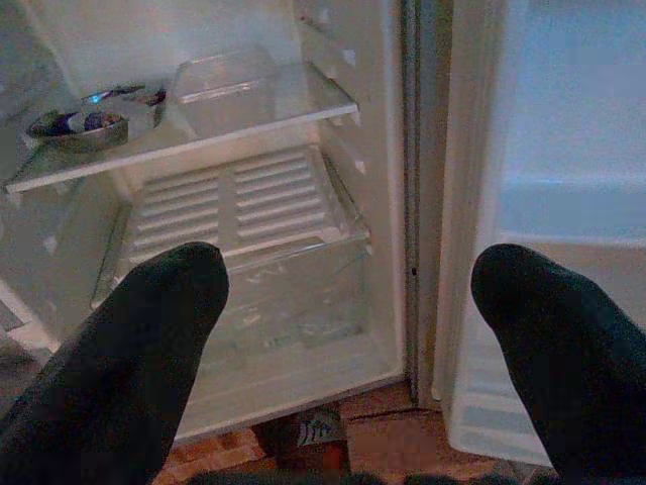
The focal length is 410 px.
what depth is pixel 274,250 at Approx. 0.538 m
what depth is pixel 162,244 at Approx. 0.559 m
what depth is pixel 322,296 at Approx. 0.649 m
